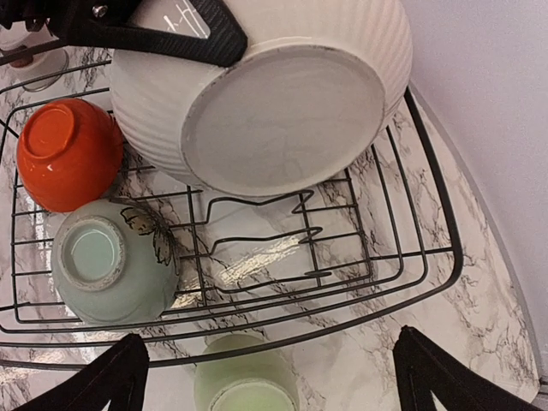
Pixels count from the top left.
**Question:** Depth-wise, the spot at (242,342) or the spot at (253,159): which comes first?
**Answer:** the spot at (253,159)

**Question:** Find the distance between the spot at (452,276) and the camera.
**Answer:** approximately 7.3 inches

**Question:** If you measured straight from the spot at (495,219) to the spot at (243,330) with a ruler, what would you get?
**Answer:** approximately 15.3 inches

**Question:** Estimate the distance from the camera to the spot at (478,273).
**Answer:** approximately 12.6 inches

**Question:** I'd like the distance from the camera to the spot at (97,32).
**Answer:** approximately 3.7 inches

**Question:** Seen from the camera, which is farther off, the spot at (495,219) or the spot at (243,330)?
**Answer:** the spot at (495,219)

